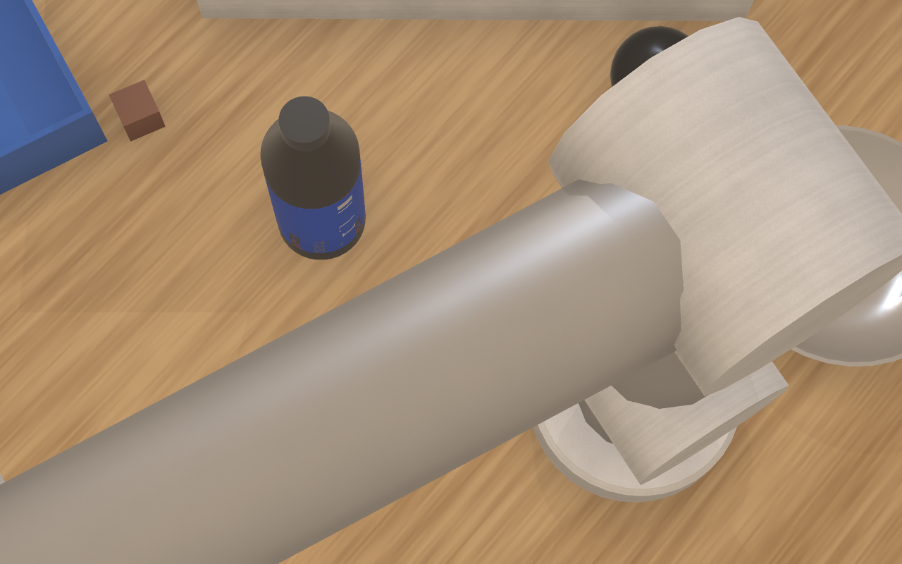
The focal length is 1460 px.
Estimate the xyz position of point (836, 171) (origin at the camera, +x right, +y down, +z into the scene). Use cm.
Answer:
(14.8, -4.2, 56.3)

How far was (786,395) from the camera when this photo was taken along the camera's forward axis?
1.000 m

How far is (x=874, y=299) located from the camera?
1.017 metres

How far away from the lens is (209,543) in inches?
21.97

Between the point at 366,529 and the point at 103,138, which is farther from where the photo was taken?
the point at 103,138

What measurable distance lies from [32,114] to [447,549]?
0.427m

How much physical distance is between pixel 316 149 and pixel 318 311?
0.540 feet

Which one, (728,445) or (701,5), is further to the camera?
(701,5)

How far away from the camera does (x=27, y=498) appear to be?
565 mm

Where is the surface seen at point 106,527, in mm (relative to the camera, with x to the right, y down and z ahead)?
(-130, 93, 554)

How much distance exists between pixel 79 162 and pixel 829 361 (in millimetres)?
536

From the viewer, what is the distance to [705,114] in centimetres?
56.1

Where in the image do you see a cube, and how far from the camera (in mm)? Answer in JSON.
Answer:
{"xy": [137, 110], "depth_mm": 1022}

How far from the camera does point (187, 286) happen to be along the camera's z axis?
39.87 inches

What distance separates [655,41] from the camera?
3.298ft

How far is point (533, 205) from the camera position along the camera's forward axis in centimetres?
59.2

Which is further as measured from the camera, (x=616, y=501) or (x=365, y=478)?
(x=616, y=501)

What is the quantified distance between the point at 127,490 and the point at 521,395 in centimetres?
15.5
